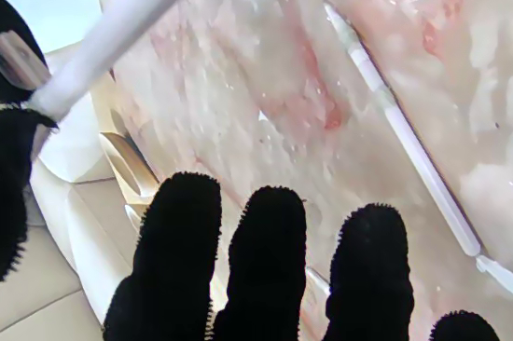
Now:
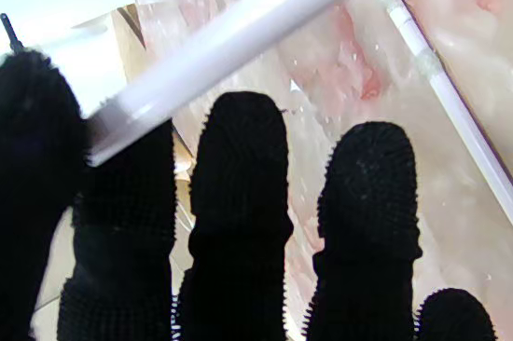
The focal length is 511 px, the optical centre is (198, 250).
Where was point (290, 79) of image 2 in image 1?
[259, 110]
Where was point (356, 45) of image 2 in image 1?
[320, 80]
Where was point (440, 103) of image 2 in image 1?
[394, 133]
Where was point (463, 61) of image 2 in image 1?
[413, 97]
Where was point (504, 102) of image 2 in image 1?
[447, 131]
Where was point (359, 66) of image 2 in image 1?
[322, 99]
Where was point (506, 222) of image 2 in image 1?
[452, 237]
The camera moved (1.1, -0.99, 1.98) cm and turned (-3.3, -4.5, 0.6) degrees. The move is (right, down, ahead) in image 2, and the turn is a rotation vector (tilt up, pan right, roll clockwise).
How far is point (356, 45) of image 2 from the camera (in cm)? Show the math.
In image 1: (320, 80)
Lens distortion: small
Without the rotation = (320, 80) rotated by (3.3, 4.5, -0.6) degrees = (364, 41)
Shift in x = 364 - 356 = 8 px, too small to triangulate
Depth ~ 28.4 cm
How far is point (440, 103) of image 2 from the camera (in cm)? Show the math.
In image 1: (394, 133)
Lens distortion: small
Without the rotation = (394, 133) rotated by (3.3, 4.5, -0.6) degrees = (444, 95)
Shift in y = 95 - 103 = -8 px, too small to triangulate
Depth ~ 23.8 cm
